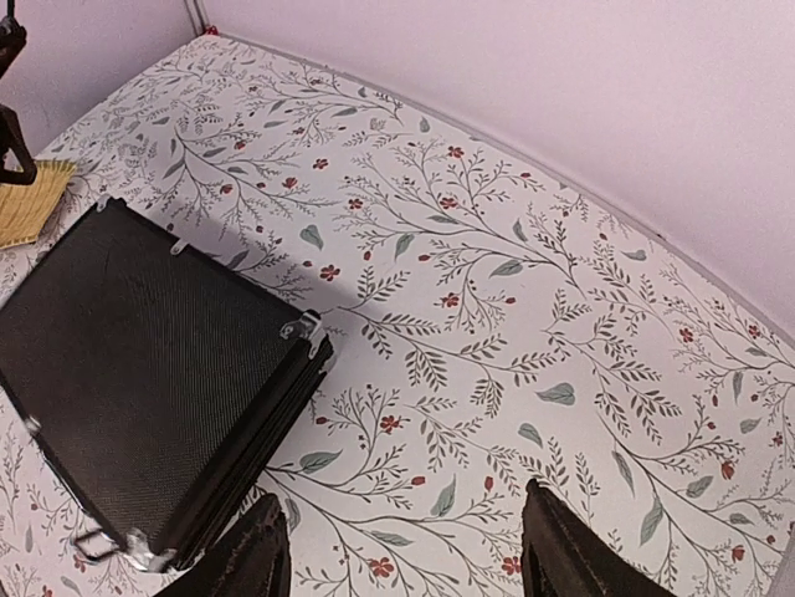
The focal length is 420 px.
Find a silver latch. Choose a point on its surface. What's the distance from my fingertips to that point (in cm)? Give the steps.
Where the fingertips would meet: at (405, 512), depth ≈ 9.3 cm
Silver latch: at (307, 328), depth ≈ 27.3 cm
Forward = object depth − fingertip depth = 27.3 − 9.3 = 18.0 cm
Right of the fingertips ≈ -6.2 cm
Down from the fingertips ≈ -3.0 cm
Total distance = √(forward² + right² + down²) = √(18.0² + (-6.2)² + (-3.0)²) = 19.3 cm
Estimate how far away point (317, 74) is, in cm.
53.3
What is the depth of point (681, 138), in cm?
30.2
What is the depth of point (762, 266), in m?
0.314
